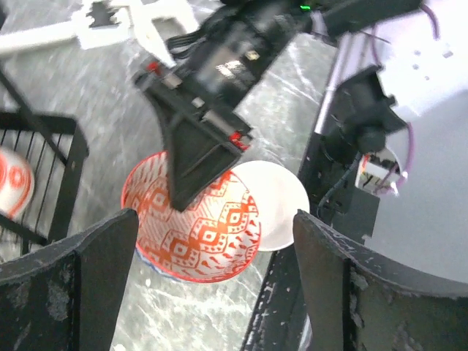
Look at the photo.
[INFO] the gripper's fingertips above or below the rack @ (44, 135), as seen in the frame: below
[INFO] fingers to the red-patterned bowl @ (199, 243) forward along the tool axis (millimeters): 53
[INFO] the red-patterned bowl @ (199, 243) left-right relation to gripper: left
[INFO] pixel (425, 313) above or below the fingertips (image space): below
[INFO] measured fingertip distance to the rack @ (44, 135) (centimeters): 24
